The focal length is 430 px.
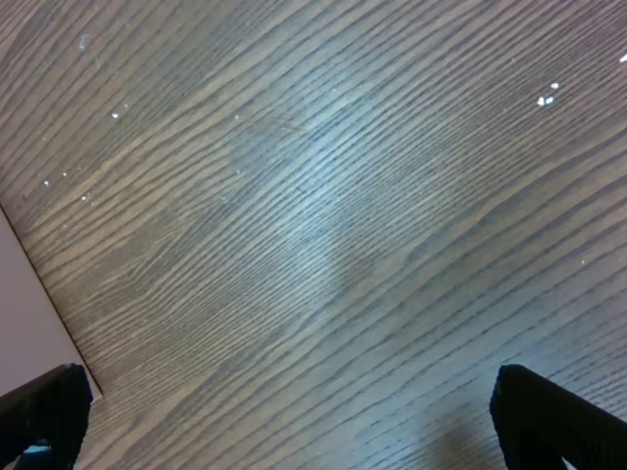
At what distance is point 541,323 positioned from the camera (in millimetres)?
250

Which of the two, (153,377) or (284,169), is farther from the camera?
(153,377)

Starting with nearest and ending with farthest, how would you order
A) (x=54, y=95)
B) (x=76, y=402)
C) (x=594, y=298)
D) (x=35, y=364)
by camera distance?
(x=76, y=402), (x=594, y=298), (x=35, y=364), (x=54, y=95)

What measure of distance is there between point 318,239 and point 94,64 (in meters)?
0.20

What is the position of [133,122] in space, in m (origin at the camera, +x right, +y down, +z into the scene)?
(-0.124, -0.078, 0.282)

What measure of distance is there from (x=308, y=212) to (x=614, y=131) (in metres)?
0.17

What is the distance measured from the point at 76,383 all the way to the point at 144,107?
0.771ft

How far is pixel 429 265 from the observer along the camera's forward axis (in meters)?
0.26

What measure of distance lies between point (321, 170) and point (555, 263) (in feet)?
0.47

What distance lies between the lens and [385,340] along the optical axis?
0.874ft

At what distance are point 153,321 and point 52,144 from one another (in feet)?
0.49

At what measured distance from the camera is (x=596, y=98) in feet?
0.77

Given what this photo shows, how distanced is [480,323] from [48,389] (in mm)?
233

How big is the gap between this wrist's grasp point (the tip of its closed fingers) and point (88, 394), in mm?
46

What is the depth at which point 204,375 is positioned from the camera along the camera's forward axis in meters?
0.29

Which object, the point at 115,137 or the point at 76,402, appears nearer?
the point at 76,402

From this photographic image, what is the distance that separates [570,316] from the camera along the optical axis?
0.25m

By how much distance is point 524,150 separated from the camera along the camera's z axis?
24.3cm

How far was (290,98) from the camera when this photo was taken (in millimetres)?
263

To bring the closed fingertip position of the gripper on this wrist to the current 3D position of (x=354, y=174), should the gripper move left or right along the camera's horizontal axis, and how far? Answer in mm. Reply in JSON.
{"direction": "right", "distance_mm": 31}

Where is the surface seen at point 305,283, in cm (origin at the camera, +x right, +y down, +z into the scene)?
(-0.6, 3.1, 27.2)

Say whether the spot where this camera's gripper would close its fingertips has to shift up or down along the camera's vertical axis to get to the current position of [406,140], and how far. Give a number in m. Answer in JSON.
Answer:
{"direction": "up", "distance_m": 0.090}

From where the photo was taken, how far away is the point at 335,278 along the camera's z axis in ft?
0.88

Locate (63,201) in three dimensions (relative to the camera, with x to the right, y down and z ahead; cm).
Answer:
(-18.4, -2.5, 29.8)

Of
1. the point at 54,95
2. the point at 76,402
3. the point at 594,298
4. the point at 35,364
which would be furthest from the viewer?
the point at 54,95

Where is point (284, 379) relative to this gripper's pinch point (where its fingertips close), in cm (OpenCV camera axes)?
(-1.3, 6.1, 18.6)
